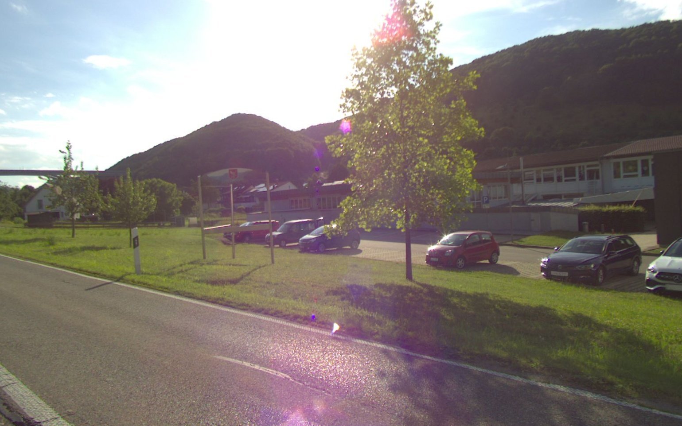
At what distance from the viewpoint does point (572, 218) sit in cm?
3491

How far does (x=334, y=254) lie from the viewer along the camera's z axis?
84.9 feet

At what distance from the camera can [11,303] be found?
22.7 ft

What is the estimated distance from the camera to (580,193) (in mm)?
47343

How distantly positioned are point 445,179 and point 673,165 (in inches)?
749

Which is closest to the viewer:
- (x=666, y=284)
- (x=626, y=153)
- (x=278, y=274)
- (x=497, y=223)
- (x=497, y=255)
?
(x=278, y=274)

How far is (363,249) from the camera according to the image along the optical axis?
2894 cm

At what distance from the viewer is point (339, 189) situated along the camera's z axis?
1885 inches

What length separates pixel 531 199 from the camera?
4971 centimetres

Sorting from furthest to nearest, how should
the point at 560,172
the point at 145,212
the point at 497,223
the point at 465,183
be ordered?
the point at 560,172, the point at 497,223, the point at 145,212, the point at 465,183

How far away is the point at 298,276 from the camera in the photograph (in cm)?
1214

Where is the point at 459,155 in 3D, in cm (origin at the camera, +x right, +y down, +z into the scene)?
(325, -154, 1243)

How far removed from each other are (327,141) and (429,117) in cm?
288

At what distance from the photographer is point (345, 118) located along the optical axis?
1306 cm

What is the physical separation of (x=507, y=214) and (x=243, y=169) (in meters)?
24.7

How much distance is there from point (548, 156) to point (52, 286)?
55447mm

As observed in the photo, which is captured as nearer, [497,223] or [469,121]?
[469,121]

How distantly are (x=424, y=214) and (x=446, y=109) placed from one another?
3145 millimetres

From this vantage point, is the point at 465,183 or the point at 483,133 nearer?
the point at 465,183

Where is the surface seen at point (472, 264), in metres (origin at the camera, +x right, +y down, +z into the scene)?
(5.98, 2.28, 20.72)

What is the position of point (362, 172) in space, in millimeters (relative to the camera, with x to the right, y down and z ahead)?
(541, -1017, 11498)

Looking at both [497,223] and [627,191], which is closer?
[497,223]

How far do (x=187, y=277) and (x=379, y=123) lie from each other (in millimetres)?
6827
